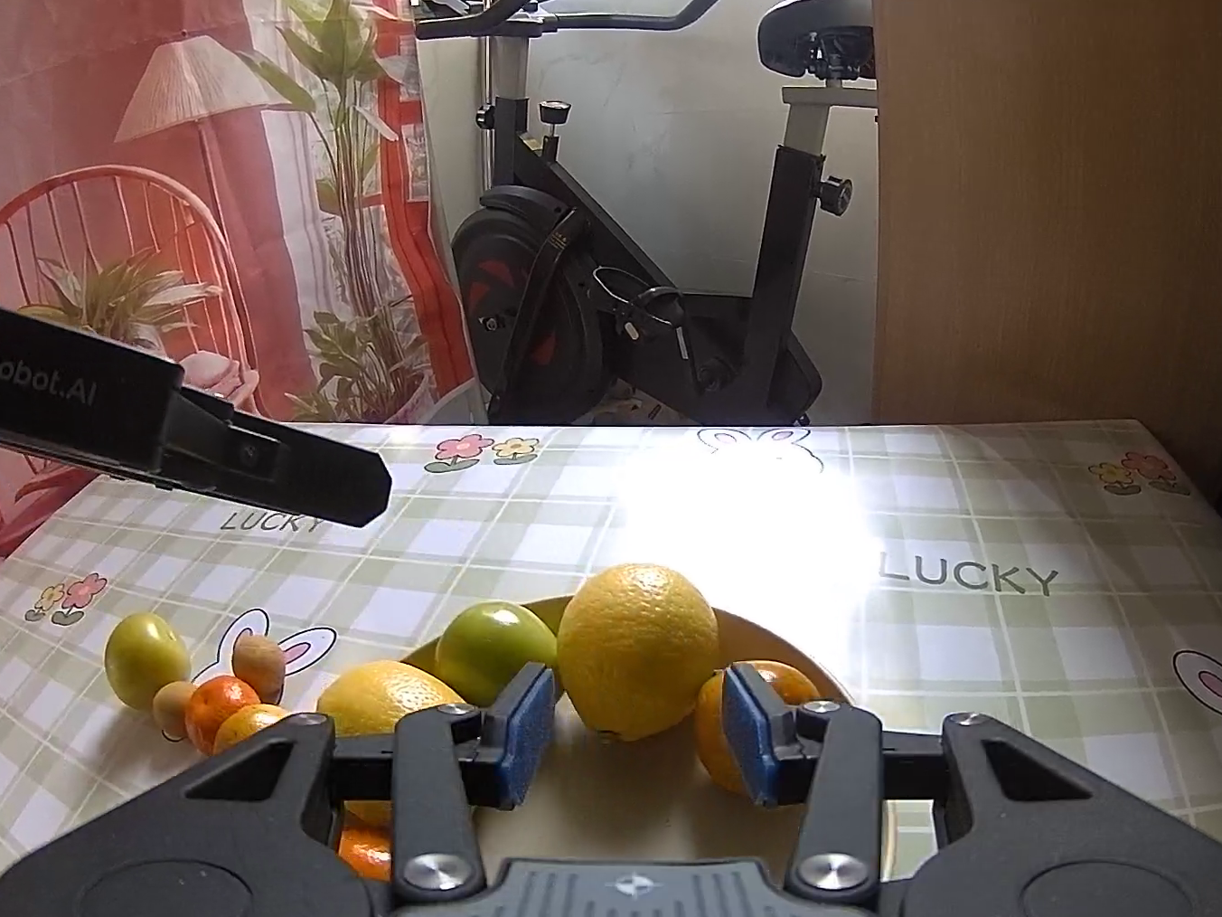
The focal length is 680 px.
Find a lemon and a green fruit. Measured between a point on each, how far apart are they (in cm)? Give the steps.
Lemon: at (636, 635), depth ~ 21.6 cm
Green fruit: at (144, 656), depth ~ 25.0 cm
Offset in the image plane ~ 23.1 cm
Depth offset = 25.0 - 21.6 = 3.4 cm
Straight-line distance = sqrt(offset in the image plane**2 + depth offset**2) = sqrt(23.1**2 + 3.4**2) = 23.3 cm
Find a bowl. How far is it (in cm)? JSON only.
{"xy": [601, 798], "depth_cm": 21.9}
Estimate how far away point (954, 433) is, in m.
0.408
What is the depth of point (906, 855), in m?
0.186
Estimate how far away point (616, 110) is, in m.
1.236
